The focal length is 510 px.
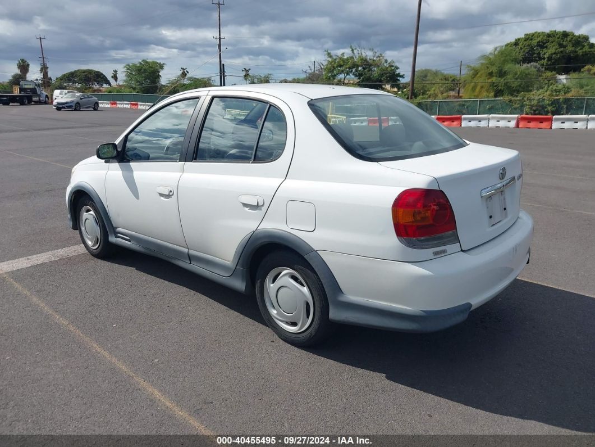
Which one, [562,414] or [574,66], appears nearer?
[562,414]

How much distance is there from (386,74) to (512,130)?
4077 cm

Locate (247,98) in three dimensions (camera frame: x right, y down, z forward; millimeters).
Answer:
(-381, -948, 3871)

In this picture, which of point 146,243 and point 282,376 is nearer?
point 282,376

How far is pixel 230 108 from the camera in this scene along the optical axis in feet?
13.0

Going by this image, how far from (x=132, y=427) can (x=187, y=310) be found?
1487 mm

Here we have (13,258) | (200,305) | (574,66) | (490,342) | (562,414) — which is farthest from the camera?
(574,66)

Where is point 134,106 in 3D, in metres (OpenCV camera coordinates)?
(-15.21, -10.89, 47.69)

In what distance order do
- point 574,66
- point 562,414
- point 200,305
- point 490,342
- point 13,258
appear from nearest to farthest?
point 562,414 → point 490,342 → point 200,305 → point 13,258 → point 574,66

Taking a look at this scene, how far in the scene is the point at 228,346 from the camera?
3604mm

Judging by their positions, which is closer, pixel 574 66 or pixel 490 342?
pixel 490 342

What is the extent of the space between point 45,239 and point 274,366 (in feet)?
13.0

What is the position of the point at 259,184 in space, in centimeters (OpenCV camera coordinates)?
(-26, -27, 350)

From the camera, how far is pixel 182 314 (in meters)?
4.11

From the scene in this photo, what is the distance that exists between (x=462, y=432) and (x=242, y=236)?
185cm

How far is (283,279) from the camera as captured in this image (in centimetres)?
348

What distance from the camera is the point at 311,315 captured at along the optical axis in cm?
340

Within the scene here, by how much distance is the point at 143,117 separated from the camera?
15.5 feet

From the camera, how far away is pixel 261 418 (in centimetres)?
282

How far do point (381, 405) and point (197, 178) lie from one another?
212 centimetres

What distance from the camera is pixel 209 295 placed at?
449cm

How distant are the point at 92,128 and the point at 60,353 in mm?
22683

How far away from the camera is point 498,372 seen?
3.25 m
